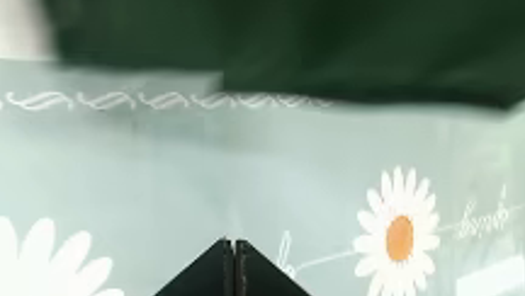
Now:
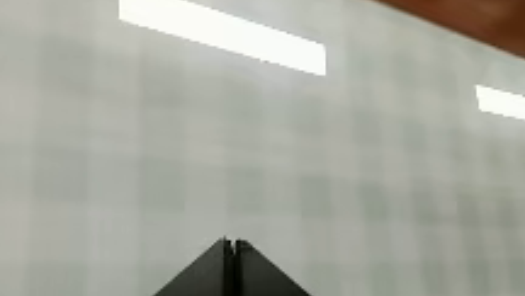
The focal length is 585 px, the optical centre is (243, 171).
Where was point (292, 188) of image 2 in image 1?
out of view
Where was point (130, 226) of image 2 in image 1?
out of view
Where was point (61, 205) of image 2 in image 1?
out of view
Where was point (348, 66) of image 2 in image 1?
out of view
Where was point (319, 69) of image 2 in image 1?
out of view
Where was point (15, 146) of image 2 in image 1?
out of view
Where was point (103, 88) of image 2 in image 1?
out of view
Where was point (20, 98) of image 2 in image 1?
out of view
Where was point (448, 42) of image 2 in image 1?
out of view
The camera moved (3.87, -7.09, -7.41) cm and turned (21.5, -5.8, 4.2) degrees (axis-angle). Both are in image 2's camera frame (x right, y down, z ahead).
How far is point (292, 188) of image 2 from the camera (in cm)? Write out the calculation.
Same point in image 1: out of view, so can't triangulate
Estimated depth ~ 51.0 cm
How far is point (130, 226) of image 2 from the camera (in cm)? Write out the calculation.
Same point in image 1: out of view, so can't triangulate
Estimated depth ~ 41.3 cm
